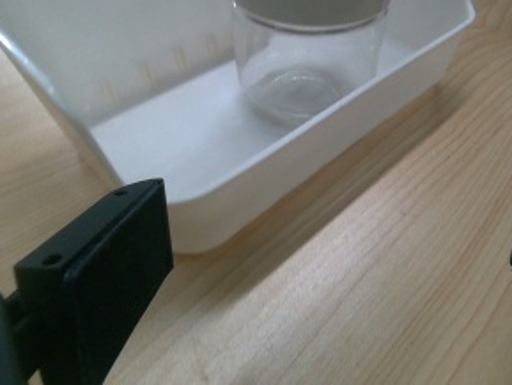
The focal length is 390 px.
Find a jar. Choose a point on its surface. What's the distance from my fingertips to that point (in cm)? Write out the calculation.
Where the fingertips would meet: at (341, 197), depth ≈ 11.4 cm
Jar: at (310, 39), depth ≈ 17.0 cm
Ahead = object depth − fingertip depth = 17.0 − 11.4 = 5.6 cm
Right of the fingertips ≈ -0.8 cm
Down from the fingertips ≈ -6.6 cm
Total distance = √(ahead² + right² + down²) = √(5.6² + (-0.8)² + (-6.6)²) = 8.7 cm
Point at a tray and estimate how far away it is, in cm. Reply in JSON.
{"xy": [224, 199], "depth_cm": 14.3}
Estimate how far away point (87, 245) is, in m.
0.065
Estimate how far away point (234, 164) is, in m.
0.211
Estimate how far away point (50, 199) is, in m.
0.193
